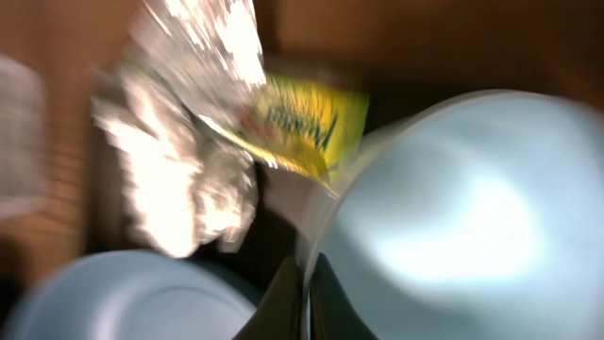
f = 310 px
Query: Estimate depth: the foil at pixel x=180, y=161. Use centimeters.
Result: 15.4 cm.
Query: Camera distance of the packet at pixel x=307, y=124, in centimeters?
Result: 18.7 cm.
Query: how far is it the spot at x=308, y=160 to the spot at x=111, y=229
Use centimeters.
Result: 16.6 cm.
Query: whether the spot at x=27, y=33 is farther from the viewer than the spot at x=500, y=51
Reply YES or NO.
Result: YES.
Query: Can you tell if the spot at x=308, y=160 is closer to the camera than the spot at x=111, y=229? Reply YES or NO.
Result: YES.
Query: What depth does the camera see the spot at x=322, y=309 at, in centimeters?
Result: 6.4 cm.
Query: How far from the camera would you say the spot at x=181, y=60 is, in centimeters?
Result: 16.8 cm.
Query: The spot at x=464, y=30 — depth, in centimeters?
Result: 17.7 cm.
